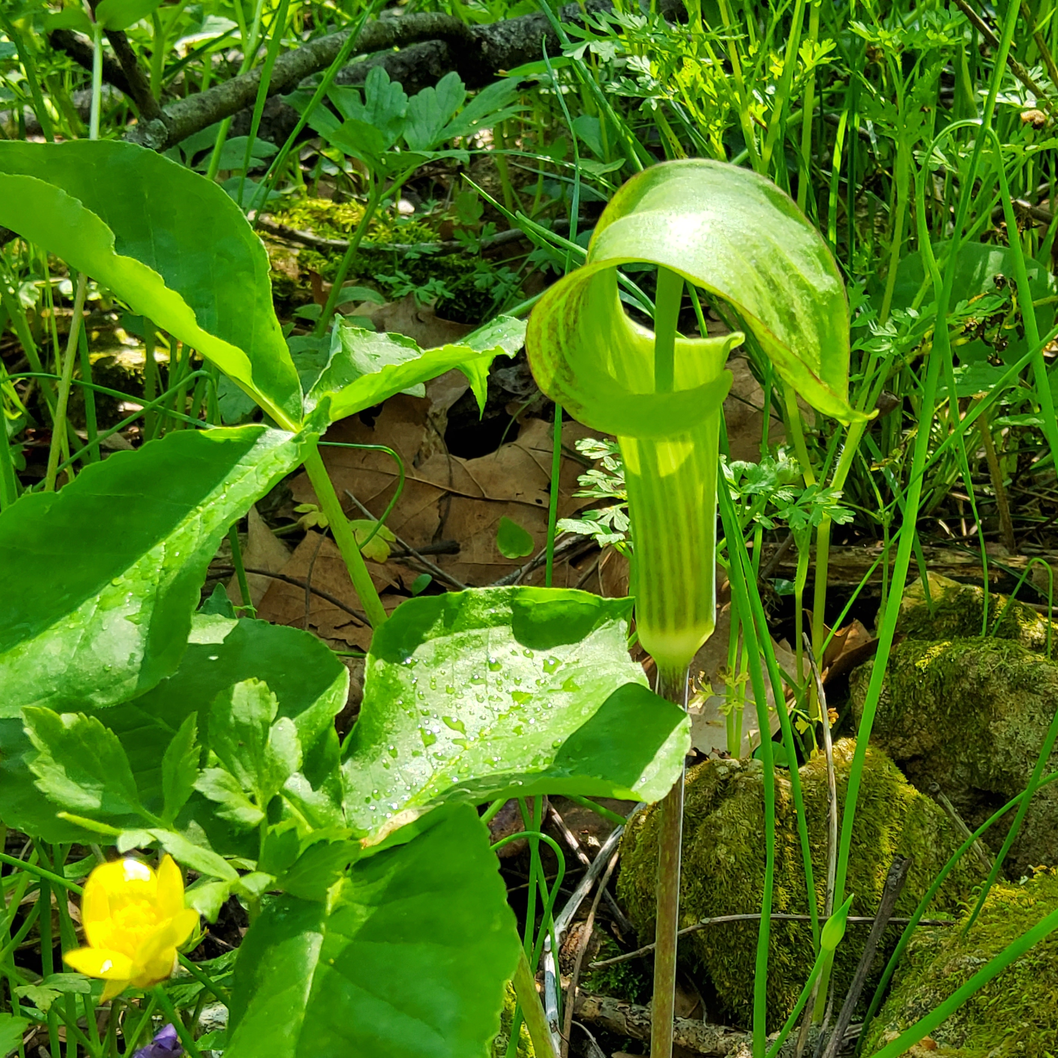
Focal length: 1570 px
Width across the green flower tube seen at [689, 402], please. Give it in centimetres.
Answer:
Approximately 5 cm
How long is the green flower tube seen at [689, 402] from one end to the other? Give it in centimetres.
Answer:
Approximately 8 cm
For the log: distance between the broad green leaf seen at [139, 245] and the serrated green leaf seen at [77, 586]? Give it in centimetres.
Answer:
Approximately 6 cm
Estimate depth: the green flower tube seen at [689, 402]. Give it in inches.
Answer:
Approximately 9 in
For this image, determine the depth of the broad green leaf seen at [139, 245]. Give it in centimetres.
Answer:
Approximately 28 cm
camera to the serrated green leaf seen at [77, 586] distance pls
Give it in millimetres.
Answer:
Approximately 254 mm
